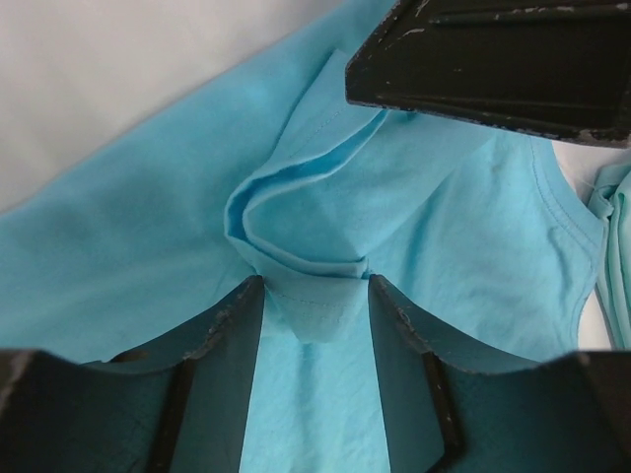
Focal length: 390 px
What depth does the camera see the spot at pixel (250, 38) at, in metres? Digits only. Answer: 0.166
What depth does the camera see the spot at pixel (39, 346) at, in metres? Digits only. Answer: 0.148
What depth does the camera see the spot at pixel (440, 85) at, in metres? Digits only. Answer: 0.110
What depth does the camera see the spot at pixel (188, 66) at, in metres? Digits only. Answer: 0.159
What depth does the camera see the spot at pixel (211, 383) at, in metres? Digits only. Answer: 0.078
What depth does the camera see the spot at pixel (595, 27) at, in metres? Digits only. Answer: 0.086
